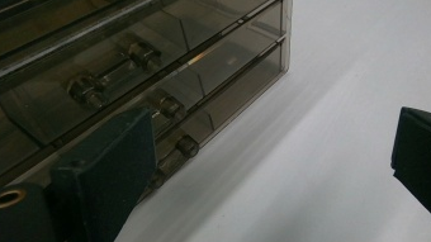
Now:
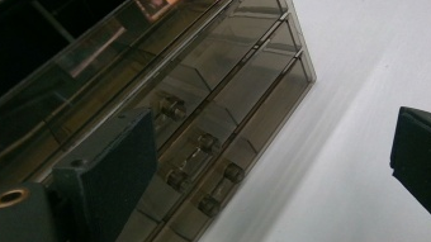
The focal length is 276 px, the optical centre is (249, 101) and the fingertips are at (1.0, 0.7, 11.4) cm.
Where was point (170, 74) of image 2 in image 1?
[144, 20]
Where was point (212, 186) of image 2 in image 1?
[160, 156]
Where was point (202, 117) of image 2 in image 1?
[170, 77]
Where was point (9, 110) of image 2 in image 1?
out of view
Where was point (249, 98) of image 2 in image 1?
[222, 71]
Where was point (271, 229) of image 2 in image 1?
[215, 212]
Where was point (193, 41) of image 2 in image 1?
out of view
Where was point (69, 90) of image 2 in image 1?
out of view
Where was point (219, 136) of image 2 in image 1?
[185, 103]
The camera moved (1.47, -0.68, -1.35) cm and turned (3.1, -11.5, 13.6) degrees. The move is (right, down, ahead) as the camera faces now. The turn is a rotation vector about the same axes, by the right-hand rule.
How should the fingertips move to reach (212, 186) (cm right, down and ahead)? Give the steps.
Same point in image 1: (160, 156)
Lens distortion: small
Corrected for the turn = (160, 156) rotated by (-3.1, 11.5, -13.6) degrees = (233, 182)
Disparity in x = 233 − 212 = 21 px
Pixels from centre = 233 − 249 = -16 px
Depth = (focal length × move right − pixels from centre × move ahead) / disparity = (276 × 1.47 − (-16) × (-1.35)) / 21 = (405.72 − 21.6) / 21 = 384.12 / 21 = 18.3 cm
Right of the camera = (x − centre x) × depth / focal length = (212 − 249) × 18.3 / 276 = -2.5 cm
Down from the camera = (y − centre y) × depth / focal length = (186 − 101) × 18.3 / 276 = 5.6 cm
Offset = (right, down, depth) − fingertips = (-2.5, 5.6, 18.3) − (1.0, 0.7, 11.4) = (-3.5, 4.9, 6.9) cm
If I closed now, would that point be between the fingertips? no
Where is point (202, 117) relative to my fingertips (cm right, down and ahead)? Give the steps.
Same point in image 1: (170, 77)
Lens distortion: small
Corrected for the turn = (170, 77) rotated by (-3.1, 11.5, -13.6) degrees = (225, 105)
Disparity in x = 225 − 202 = 23 px
Pixels from centre = 225 − 249 = -24 px
Depth = (focal length × move right − pixels from centre × move ahead) / disparity = (276 × 1.47 − (-24) × (-1.35)) / 23 = (405.72 − 32.4) / 23 = 373.32 / 23 = 16.2 cm
Right of the camera = (x − centre x) × depth / focal length = (202 − 249) × 16.2 / 276 = -2.8 cm
Down from the camera = (y − centre y) × depth / focal length = (117 − 101) × 16.2 / 276 = 0.9 cm
Offset = (right, down, depth) − fingertips = (-2.8, 0.9, 16.2) − (1.0, 0.7, 11.4) = (-3.8, 0.2, 4.8) cm
If I closed now, would that point be between the fingertips? no
